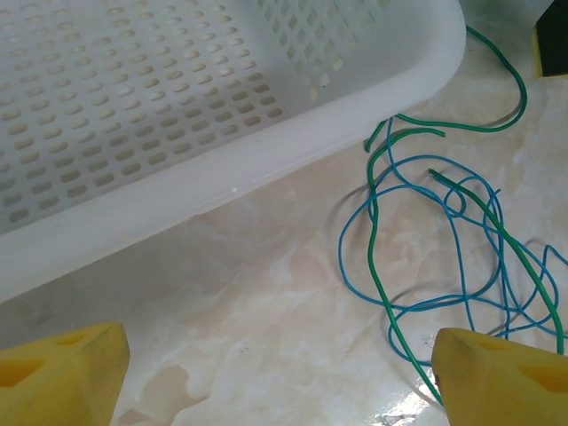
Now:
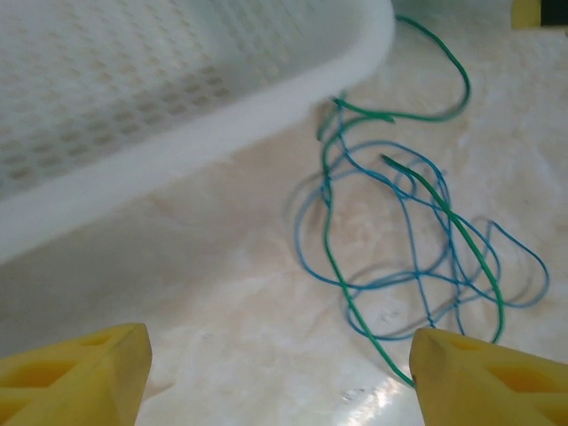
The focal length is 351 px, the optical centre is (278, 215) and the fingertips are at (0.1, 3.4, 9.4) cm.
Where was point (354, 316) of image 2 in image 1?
[396, 338]
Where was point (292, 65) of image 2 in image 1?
[347, 76]
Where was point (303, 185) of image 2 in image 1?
[347, 198]
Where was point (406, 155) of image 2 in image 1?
[456, 171]
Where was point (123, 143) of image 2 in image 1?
[169, 149]
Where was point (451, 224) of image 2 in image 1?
[503, 243]
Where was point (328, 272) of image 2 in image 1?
[371, 291]
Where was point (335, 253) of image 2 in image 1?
[379, 271]
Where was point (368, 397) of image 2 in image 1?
[407, 423]
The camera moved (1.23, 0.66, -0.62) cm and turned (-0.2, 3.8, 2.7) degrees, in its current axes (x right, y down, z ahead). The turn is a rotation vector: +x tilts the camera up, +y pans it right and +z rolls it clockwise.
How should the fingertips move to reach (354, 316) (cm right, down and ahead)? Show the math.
Match in image 1: (396, 338)
Lens distortion: small
With the camera's turn undone = (396, 338) rotated by (0.2, -3.8, -2.7) degrees = (376, 329)
Disparity in x = 376 - 354 = 22 px
Pixels from centre = 376 - 278 = 98 px
Depth = (focal length · move right - pixels from centre · move ahead) / disparity = (351 · 1.23 - 98 · (-0.62)) / 22 = (431.73 - (-60.76)) / 22 = 492.49 / 22 = 22.4 cm
Right of the camera = (x - centre x) · depth / focal length = (354 - 278) · 22.4 / 351 = 4.9 cm
Down from the camera = (y - centre y) · depth / focal length = (316 - 215) · 22.4 / 351 = 6.4 cm
Offset = (right, down, depth) - fingertips = (4.9, 6.4, 22.4) - (0.1, 3.4, 9.4) = (4.8, 3.0, 13.0) cm
Would closing now pinch that exact spot? no
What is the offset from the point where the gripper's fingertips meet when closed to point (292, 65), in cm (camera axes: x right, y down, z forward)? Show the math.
Match in image 1: (347, 76)
Lens distortion: small
With the camera's turn undone = (347, 76) rotated by (0.2, -3.8, -2.7) degrees = (317, 73)
Disparity in x = 317 - 292 = 25 px
Pixels from centre = 317 - 278 = 39 px
Depth = (focal length · move right - pixels from centre · move ahead) / disparity = (351 · 1.23 - 39 · (-0.62)) / 25 = (431.73 - (-24.18)) / 25 = 455.91 / 25 = 18.2 cm
Right of the camera = (x - centre x) · depth / focal length = (292 - 278) · 18.2 / 351 = 0.7 cm
Down from the camera = (y - centre y) · depth / focal length = (65 - 215) · 18.2 / 351 = -7.8 cm
Offset = (right, down, depth) - fingertips = (0.7, -7.8, 18.2) - (0.1, 3.4, 9.4) = (0.6, -11.2, 8.8) cm
Would closing now pinch that exact spot? no
